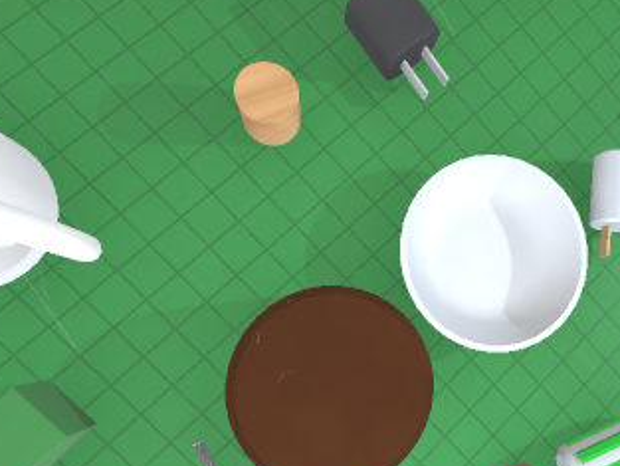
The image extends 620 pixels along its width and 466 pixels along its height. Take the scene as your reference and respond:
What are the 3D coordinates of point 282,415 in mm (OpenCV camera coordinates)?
(-10, 72, 195)

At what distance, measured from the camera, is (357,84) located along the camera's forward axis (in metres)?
0.258

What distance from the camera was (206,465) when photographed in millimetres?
219

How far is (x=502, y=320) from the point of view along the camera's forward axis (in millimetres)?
229

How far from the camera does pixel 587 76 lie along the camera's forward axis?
0.260 metres

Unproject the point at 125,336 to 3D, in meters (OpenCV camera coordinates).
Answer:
(-0.078, 0.047, 0.236)

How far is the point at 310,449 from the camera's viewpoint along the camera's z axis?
19.3 centimetres

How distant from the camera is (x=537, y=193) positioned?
23.4 cm

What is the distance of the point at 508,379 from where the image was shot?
230mm

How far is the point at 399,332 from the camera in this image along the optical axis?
201 mm
